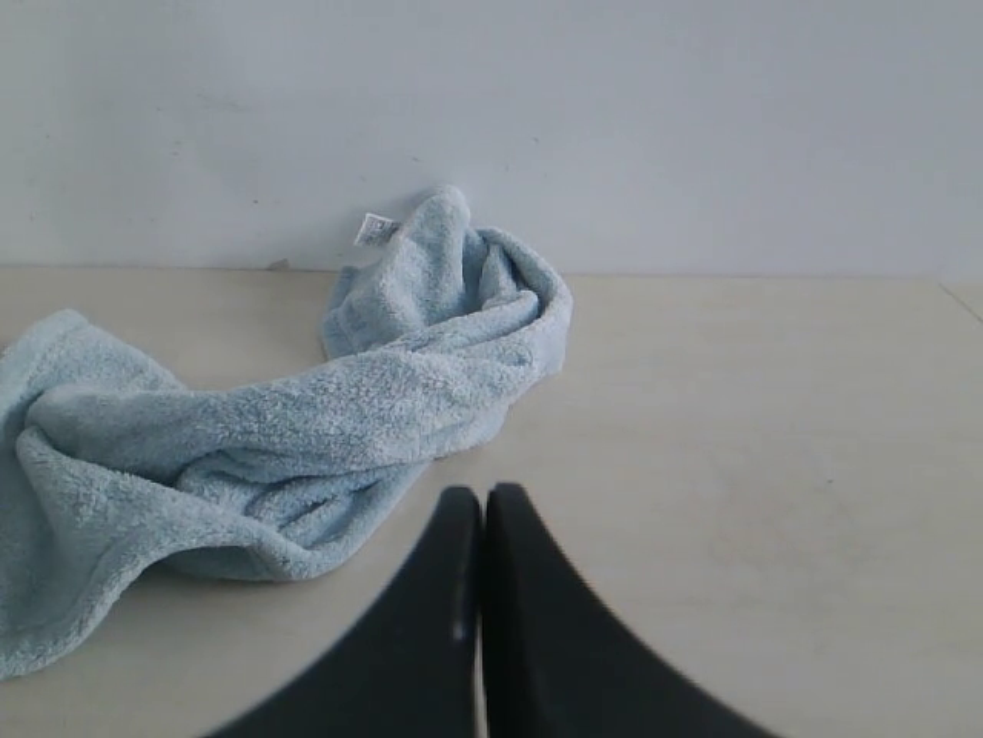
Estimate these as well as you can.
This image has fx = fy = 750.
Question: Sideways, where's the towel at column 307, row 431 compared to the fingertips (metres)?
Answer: Left 0.085 metres

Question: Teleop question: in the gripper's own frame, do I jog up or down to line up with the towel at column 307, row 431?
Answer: Down

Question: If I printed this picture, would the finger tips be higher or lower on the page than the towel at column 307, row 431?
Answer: Lower

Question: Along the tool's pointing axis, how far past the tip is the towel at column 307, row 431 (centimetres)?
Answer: Approx. 22.9 centimetres

